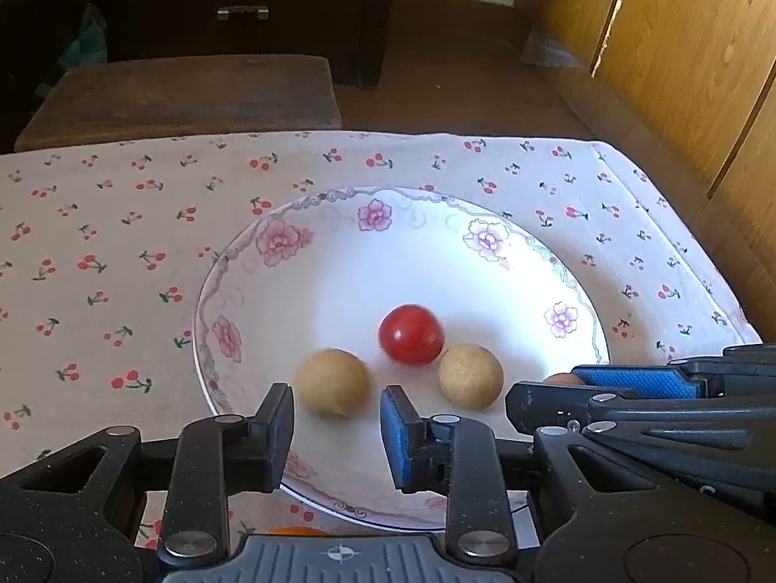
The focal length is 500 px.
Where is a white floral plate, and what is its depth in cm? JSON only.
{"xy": [310, 278], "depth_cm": 24.7}
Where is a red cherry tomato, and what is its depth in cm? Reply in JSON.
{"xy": [409, 335], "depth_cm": 20.9}
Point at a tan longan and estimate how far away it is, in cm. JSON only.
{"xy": [332, 377], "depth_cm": 19.4}
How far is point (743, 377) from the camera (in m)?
0.12
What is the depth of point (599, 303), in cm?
26.4
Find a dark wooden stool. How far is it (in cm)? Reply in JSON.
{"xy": [151, 98], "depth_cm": 38.4}
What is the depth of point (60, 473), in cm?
7.6
